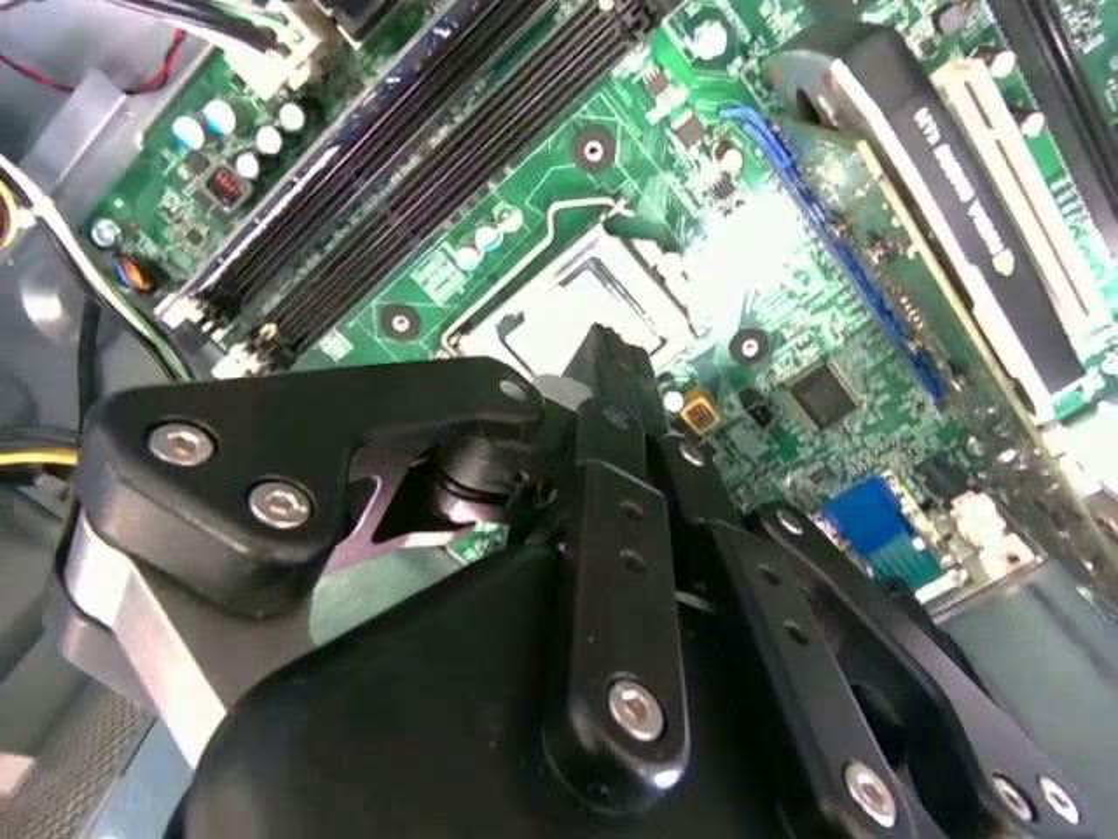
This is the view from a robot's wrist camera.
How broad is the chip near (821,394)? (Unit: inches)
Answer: 0.6 inches
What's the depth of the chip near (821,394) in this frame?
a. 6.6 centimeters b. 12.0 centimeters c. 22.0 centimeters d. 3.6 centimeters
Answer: c
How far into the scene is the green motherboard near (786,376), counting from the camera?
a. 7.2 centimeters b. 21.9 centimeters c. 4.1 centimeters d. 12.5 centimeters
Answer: b
